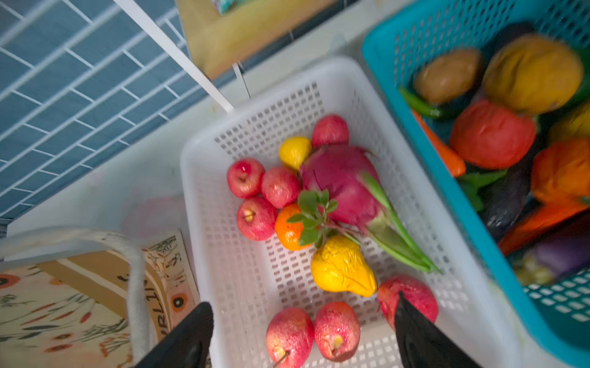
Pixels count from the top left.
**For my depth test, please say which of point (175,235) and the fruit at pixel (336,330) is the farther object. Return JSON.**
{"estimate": "point (175,235)"}

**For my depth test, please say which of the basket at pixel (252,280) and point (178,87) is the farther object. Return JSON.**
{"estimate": "point (178,87)"}

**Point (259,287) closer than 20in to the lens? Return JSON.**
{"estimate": true}

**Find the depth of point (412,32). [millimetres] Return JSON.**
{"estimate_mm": 268}

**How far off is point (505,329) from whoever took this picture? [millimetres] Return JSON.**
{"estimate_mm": 162}

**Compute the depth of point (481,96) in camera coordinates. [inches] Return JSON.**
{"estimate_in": 10.5}

